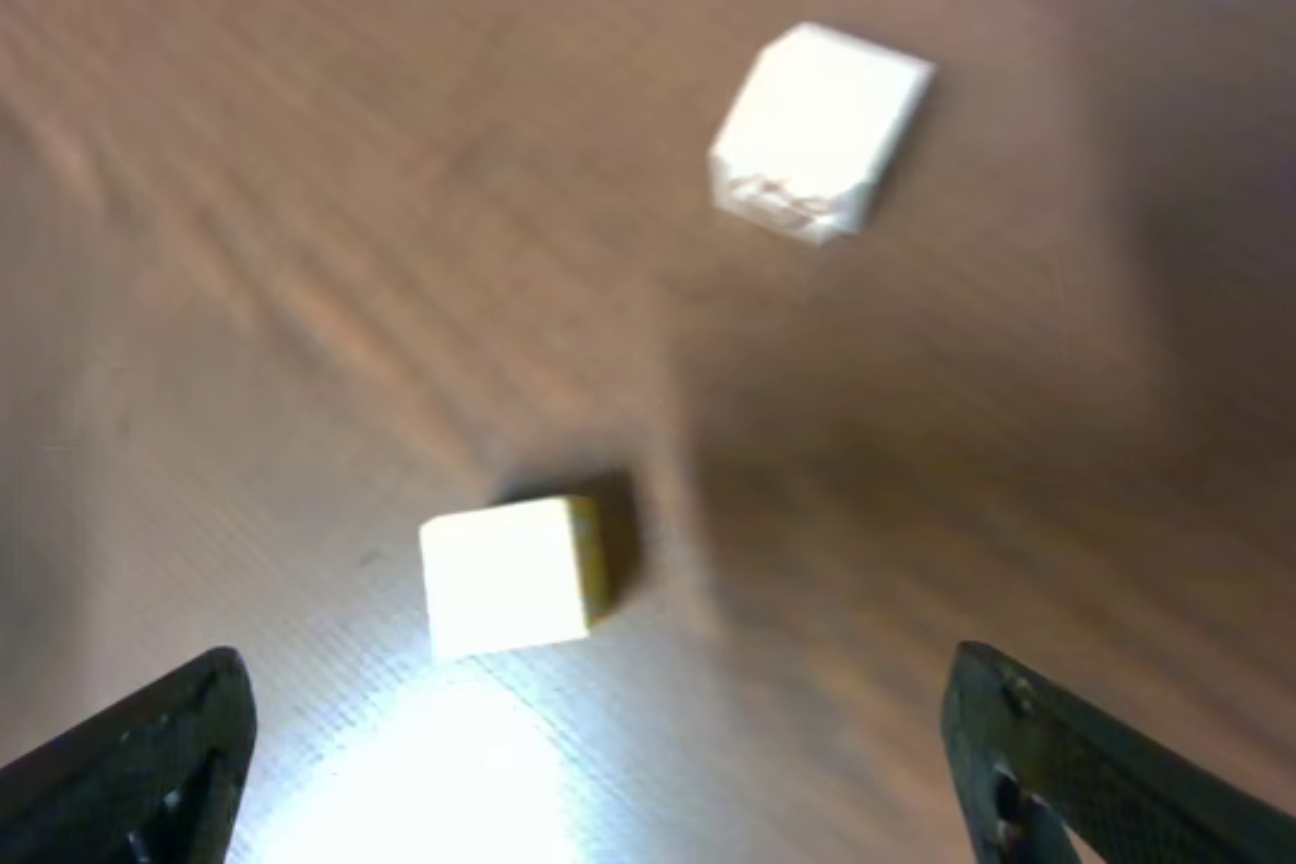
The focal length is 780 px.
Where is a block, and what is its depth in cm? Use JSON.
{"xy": [834, 87], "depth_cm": 16.4}
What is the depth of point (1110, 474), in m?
0.171
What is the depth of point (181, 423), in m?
0.222
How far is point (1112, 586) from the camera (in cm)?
16.7
